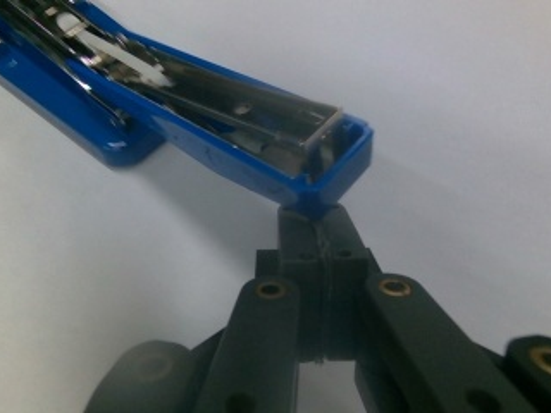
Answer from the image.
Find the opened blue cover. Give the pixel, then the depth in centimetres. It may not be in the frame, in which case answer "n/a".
column 255, row 155, 8.8 cm
